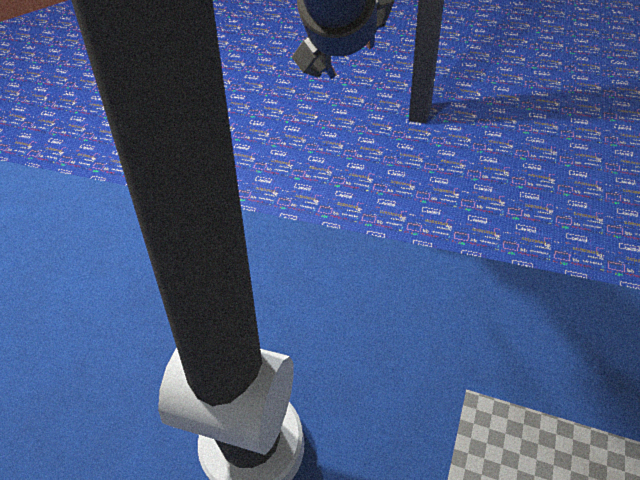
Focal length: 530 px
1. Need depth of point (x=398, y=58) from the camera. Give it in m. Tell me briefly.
It's 2.4 meters away.
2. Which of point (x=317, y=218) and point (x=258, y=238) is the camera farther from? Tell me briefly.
The more distant is point (x=317, y=218).
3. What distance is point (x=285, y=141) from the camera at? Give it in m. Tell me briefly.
Depth: 2.1 meters.
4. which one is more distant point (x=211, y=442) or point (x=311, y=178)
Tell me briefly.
It would be point (x=311, y=178).
